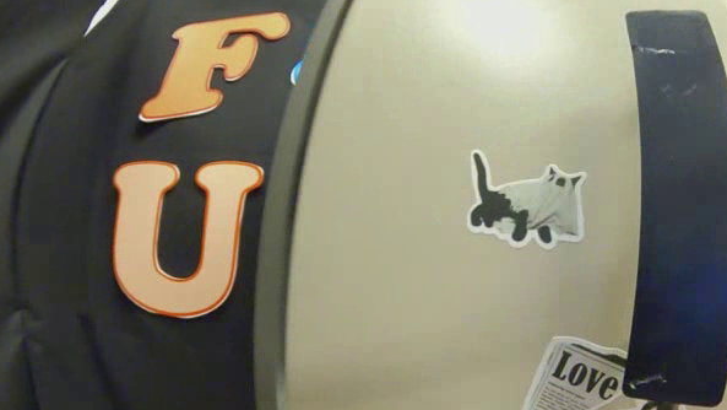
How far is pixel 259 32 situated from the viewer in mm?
807

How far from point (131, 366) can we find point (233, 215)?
1.411 feet

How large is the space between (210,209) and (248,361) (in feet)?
1.067

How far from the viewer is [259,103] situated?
0.746 metres

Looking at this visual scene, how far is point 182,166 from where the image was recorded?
0.713m

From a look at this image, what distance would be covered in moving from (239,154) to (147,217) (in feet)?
0.748

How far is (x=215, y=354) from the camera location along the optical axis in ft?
2.194

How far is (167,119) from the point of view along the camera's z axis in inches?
28.70

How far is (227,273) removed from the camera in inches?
27.11

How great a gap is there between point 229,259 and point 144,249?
0.192m

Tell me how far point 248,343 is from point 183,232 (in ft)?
0.866

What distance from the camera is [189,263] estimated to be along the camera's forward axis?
69.3 centimetres

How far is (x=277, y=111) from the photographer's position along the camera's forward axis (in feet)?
2.436

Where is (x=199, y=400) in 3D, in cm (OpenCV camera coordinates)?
(-35.9, 41.1, 65.3)

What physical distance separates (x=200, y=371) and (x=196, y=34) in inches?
32.45

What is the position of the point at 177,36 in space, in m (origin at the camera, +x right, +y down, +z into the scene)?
(-0.472, -0.477, 0.791)

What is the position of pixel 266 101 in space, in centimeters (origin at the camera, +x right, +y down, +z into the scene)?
(-20.0, -23.7, 74.8)

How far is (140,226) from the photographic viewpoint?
0.691 meters
